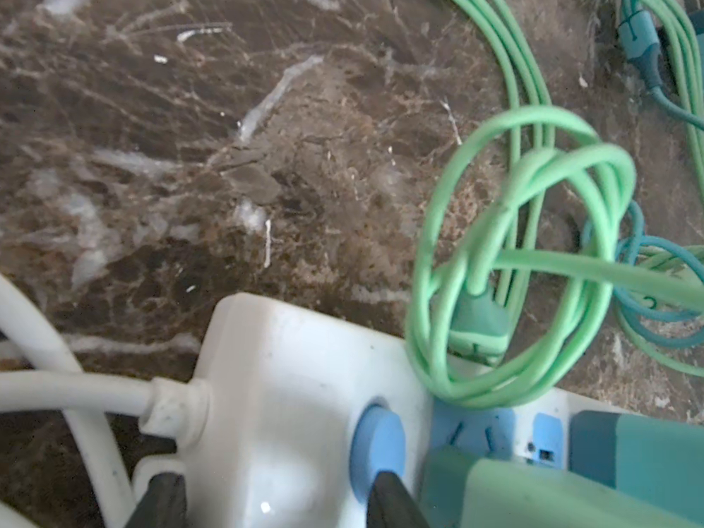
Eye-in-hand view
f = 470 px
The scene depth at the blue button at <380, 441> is 0.108 metres.
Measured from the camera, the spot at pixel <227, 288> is 0.122 metres away.
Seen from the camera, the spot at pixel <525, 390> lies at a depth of 0.127 metres.
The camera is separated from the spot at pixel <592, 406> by 0.174 metres.
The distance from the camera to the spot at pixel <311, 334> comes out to 0.102 metres.
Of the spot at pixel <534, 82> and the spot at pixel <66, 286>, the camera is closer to the spot at pixel <66, 286>.
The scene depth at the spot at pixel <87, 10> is 0.101 metres.
